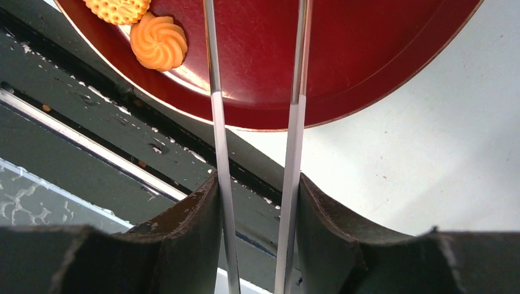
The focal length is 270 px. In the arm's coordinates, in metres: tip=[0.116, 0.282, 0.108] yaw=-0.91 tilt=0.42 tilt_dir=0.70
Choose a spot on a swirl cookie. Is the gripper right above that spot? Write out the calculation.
Swirl cookie: at (157, 38)
Going straight down, the gripper lands at: (261, 127)
Offset right in the image ≈ -0.075 m
Offset up in the image ≈ 0.067 m
Image right, in the arm's axes = (cos(yaw), sin(yaw)) = (cos(-0.91), sin(-0.91)) = (0.614, -0.790)
Image up, in the arm's axes = (-sin(yaw), cos(yaw)) = (0.790, 0.614)
Move = offset right × image right + offset up × image up = -0.075 × (0.614, -0.790) + 0.067 × (0.790, 0.614) = (0.007, 0.100) m
New position = tip + move = (0.116, 0.282) + (0.007, 0.100) = (0.123, 0.382) m
Length of the move = √(0.007² + 0.100²) = 0.100 m
Lined up (within 0.02 m)? 0.100 ≥ 0.02, so no
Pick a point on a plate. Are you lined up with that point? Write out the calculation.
Plate: at (378, 38)
Going straight down, the gripper lands at: (261, 127)
Offset right in the image ≈ 0.090 m
Offset up in the image ≈ 0.067 m
Image right, in the arm's axes = (cos(yaw), sin(yaw)) = (cos(-0.91), sin(-0.91)) = (0.614, -0.790)
Image up, in the arm's axes = (-sin(yaw), cos(yaw)) = (0.790, 0.614)
Move = offset right × image right + offset up × image up = 0.090 × (0.614, -0.790) + 0.067 × (0.790, 0.614) = (0.108, -0.030) m
New position = tip + move = (0.116, 0.282) + (0.108, -0.030) = (0.224, 0.252) m
Length of the move = √(0.108² + (-0.030)²) = 0.112 m
Lined up (within 0.02 m)? 0.112 ≥ 0.02, so no
